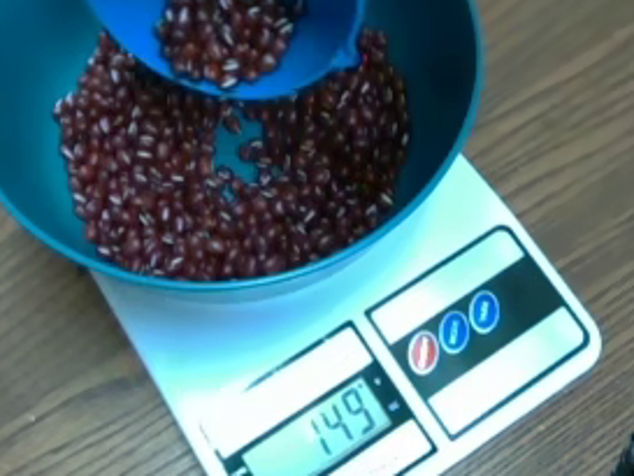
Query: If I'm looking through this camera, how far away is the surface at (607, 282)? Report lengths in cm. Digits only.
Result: 31.9
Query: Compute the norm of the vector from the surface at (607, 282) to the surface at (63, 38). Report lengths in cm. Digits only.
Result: 23.8
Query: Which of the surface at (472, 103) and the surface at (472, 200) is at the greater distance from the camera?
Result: surface at (472, 200)
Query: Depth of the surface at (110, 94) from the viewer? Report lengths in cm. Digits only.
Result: 28.6
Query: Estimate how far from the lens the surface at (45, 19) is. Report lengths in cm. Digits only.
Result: 27.0
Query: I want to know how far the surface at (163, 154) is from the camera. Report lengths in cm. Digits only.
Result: 27.8
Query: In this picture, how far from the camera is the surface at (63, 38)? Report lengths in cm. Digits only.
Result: 28.1
